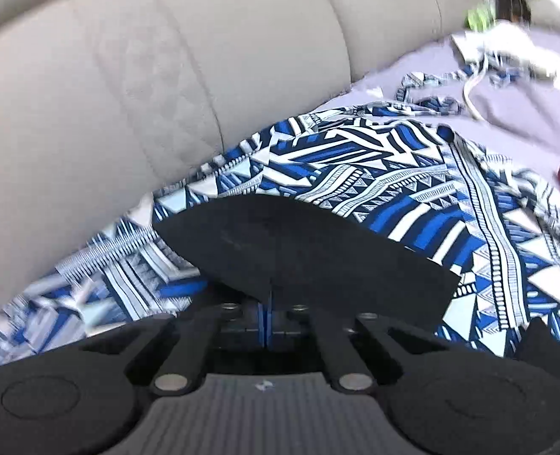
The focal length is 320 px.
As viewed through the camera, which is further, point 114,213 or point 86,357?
point 114,213

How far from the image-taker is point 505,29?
1.253ft

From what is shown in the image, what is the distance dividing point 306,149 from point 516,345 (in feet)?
0.74

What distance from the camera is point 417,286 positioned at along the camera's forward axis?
0.15 meters

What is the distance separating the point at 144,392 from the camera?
5.4cm

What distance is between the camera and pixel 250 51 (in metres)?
0.28

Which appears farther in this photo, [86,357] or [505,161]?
[505,161]

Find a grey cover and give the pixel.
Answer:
[544,114]

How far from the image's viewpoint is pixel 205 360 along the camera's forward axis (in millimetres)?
66

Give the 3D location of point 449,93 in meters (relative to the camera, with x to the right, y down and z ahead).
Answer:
(0.232, -0.178, 0.356)

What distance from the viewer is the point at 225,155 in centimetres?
29.2

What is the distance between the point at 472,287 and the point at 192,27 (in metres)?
0.30

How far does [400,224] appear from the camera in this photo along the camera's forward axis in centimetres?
19.1

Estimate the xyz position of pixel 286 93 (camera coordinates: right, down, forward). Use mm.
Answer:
(8, -143, 316)

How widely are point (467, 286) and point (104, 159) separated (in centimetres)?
27.9

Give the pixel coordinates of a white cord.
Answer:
[466, 90]

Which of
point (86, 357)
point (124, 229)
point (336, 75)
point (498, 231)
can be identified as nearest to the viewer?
point (86, 357)

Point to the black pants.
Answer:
(302, 250)

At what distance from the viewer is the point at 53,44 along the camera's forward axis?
17.8 centimetres

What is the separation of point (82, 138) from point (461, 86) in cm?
47.1
